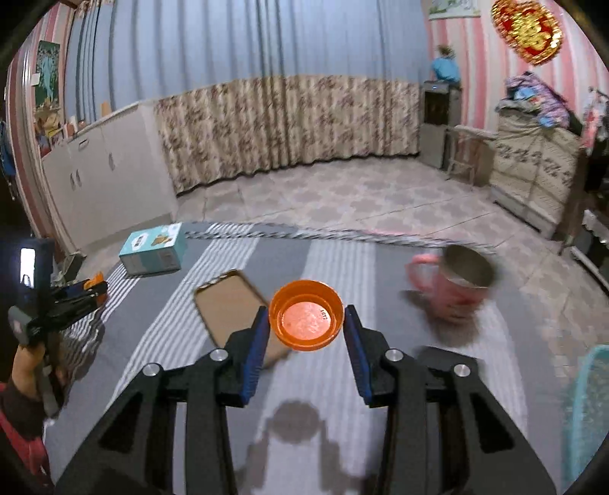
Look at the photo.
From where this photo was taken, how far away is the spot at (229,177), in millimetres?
approximately 2108 millimetres
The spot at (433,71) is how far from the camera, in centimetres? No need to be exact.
approximately 175 centimetres
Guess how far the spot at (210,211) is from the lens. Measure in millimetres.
approximately 1619 millimetres
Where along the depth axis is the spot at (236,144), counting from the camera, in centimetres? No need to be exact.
approximately 195 centimetres
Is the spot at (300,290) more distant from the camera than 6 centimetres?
yes
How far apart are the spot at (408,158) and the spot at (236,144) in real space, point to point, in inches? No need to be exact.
approximately 78 inches
